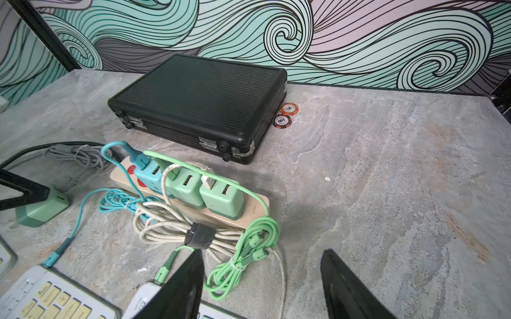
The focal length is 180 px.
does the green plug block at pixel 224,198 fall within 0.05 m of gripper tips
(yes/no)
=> No.
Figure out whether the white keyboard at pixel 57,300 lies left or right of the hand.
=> left
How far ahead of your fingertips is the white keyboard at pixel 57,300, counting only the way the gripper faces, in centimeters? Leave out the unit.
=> 5.0
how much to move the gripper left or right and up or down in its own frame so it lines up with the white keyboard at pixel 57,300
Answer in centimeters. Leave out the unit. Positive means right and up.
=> [-23.0, -13.8]
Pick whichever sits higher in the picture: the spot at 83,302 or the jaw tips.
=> The jaw tips.
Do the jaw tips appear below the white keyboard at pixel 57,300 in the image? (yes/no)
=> No.
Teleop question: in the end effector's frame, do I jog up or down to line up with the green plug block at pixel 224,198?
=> down
